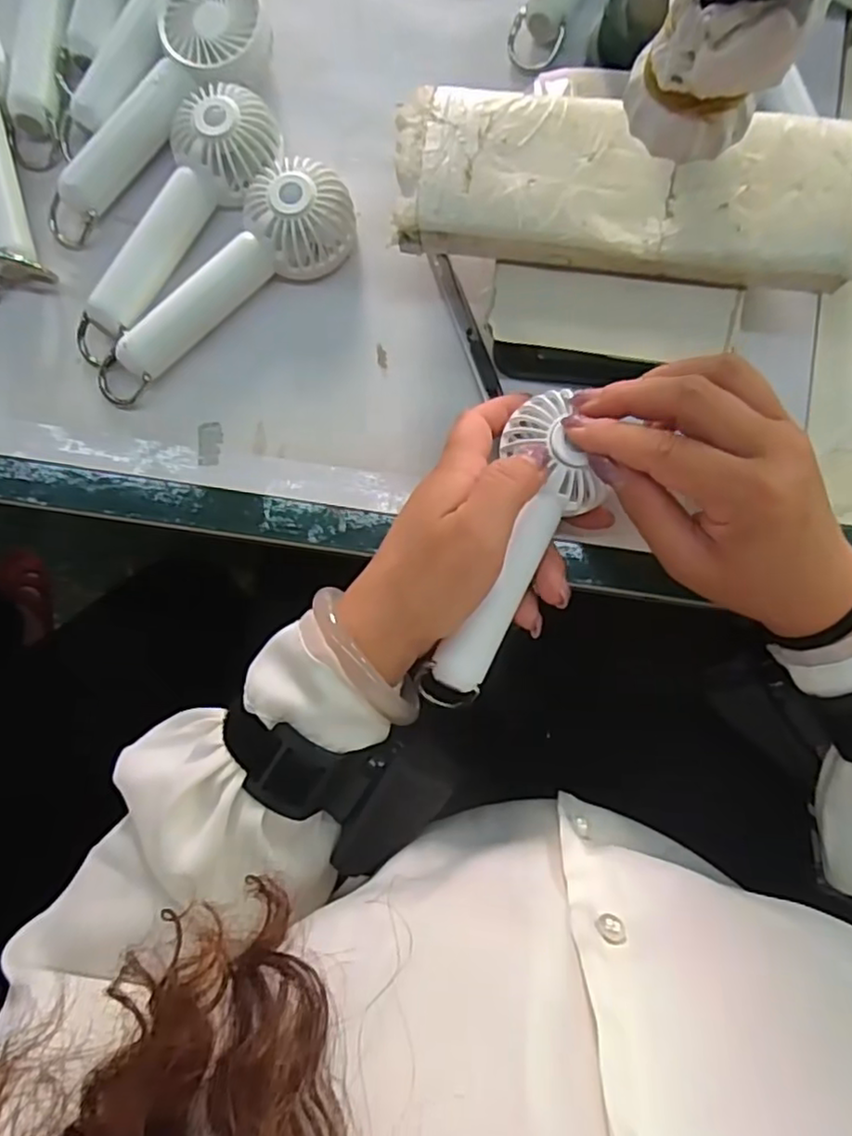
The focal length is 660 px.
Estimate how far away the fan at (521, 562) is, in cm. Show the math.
Endpoints: (569, 389), (453, 708)
Physical size ≈ 15.8 cm
Size in pixels = √((569 − 453)² + (708 − 389)²) = 339 px
Distance from the camera = focal length × physical size / size in pixels = 660 × 15.8 / 339 = 30.8 cm
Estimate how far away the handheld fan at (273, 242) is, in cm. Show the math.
Endpoints: (113, 405), (340, 180)
Physical size ≈ 16.9 cm
Size in pixels = √((340 − 113)² + (405 − 180)²) = 320 px
Distance from the camera = focal length × physical size / size in pixels = 660 × 16.9 / 320 = 34.9 cm
